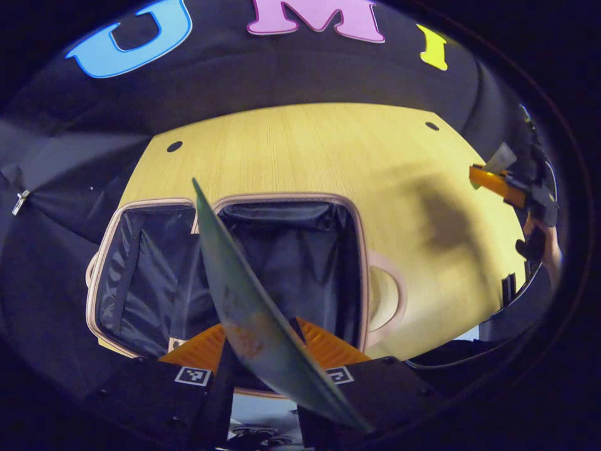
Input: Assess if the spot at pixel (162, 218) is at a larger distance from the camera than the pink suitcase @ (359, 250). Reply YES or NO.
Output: YES
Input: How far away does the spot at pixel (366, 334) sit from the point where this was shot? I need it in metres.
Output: 0.189
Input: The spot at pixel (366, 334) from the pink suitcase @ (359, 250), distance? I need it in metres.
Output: 0.116
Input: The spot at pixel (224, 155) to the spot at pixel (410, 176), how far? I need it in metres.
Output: 0.456
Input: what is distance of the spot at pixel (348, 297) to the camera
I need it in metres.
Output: 0.234
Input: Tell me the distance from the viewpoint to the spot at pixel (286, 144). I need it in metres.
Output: 0.455
